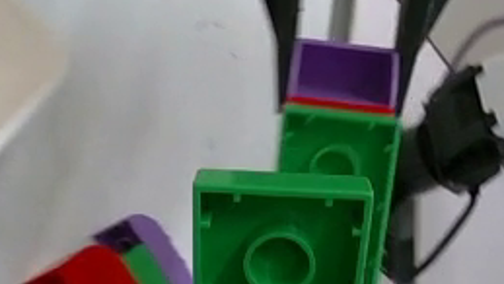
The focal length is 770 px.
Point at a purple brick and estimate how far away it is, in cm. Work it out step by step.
Pixel: (327, 71)
Opposite edges: (292, 67), (397, 79)
Apparent span = √((397 - 292)² + (79 - 67)²) = 106 px
True span ≈ 3.3 cm
Depth = focal length × true span / apparent span = 770 × 3.3 / 106 = 24.0 cm
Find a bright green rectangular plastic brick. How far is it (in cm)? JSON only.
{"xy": [281, 236], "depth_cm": 14.0}
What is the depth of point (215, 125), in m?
0.553
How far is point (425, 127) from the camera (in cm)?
67.1
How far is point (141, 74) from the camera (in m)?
0.504
